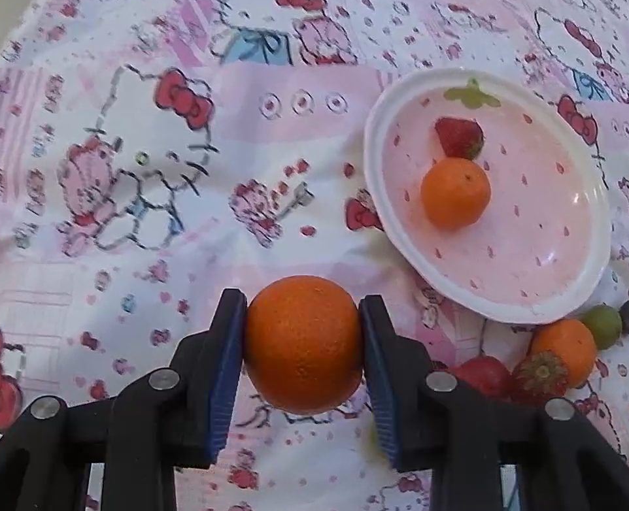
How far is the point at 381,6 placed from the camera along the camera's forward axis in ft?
1.011

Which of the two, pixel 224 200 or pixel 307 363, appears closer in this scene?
pixel 307 363

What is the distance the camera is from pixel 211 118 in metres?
0.235

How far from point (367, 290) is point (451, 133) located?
0.129 m

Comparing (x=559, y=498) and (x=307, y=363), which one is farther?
(x=307, y=363)

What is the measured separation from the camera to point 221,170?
23.7cm

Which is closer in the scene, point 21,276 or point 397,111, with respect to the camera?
point 21,276

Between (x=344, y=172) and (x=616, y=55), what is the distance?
1.294ft

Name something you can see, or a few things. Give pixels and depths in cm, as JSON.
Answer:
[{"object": "pink plate", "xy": [547, 255], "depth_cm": 25.4}, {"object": "strawberry", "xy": [460, 137], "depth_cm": 25.4}, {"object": "bedspread", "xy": [168, 176], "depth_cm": 22.7}]

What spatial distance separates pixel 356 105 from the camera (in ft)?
0.850

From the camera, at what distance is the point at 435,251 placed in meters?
0.240

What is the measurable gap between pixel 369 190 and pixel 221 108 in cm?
10.8

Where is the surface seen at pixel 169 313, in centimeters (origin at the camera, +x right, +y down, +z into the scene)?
(-7.1, 3.0, 18.9)

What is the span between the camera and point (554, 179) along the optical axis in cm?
27.4

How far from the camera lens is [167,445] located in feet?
0.220

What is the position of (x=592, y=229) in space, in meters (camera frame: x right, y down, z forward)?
(0.206, -0.013, 0.247)

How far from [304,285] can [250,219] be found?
0.415ft

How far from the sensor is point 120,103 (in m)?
0.222
